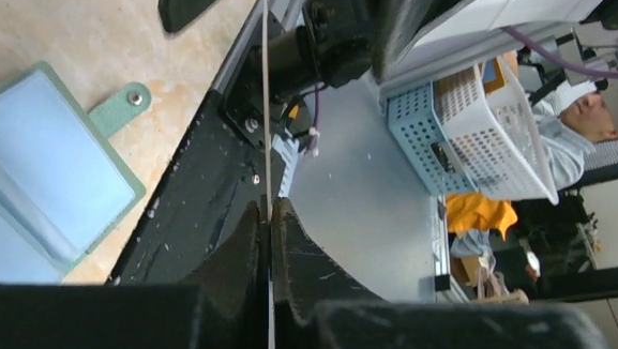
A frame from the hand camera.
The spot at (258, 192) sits 16.7 in from the camera.
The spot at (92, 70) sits 12.1 in from the camera.
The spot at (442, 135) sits 30.8 in from the camera.
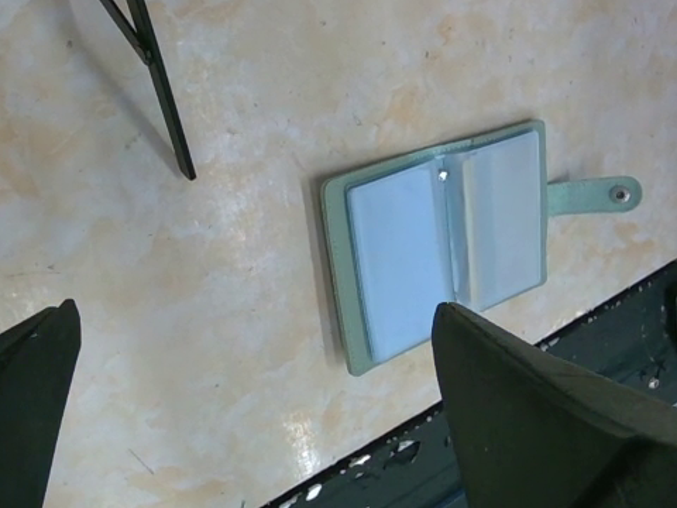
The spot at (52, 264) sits 9.2 in from the camera.
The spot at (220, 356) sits 11.3 in from the camera.
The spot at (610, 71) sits 15.9 in from the camera.
